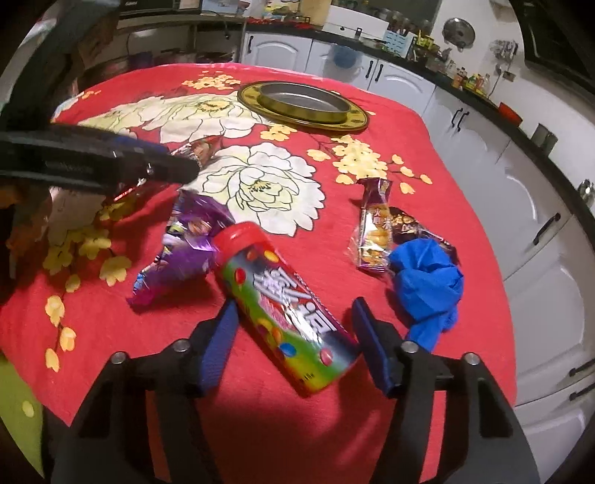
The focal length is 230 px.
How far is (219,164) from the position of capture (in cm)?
17.7

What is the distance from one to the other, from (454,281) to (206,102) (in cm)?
32.0

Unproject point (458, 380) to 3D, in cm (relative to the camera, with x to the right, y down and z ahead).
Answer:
(5.6, 4.7, 5.3)

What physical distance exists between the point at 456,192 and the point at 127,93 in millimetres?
570

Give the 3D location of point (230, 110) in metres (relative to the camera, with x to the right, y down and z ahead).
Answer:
(-0.079, -0.161, 0.232)

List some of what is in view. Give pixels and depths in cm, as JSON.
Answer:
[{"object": "purple wrapper", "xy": [186, 246], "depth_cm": 9.2}, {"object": "crumpled blue glove", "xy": [424, 283], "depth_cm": 12.1}, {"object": "snack packet", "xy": [374, 231], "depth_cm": 16.1}, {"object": "colourful candy tube", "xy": [283, 313], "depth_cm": 9.5}]

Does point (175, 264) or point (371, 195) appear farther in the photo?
point (371, 195)

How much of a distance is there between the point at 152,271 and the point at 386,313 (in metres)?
0.13

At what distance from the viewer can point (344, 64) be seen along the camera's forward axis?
101.7cm

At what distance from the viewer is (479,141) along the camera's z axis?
663 millimetres

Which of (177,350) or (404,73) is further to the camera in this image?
(404,73)

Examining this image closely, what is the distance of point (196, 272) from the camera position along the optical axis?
0.10 metres

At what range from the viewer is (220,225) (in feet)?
0.38

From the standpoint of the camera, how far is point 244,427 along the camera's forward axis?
3.10 inches

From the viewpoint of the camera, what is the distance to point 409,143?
0.29 meters

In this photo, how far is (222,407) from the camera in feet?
0.27

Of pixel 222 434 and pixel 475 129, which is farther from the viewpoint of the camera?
pixel 475 129

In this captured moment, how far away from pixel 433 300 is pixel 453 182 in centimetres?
22.6
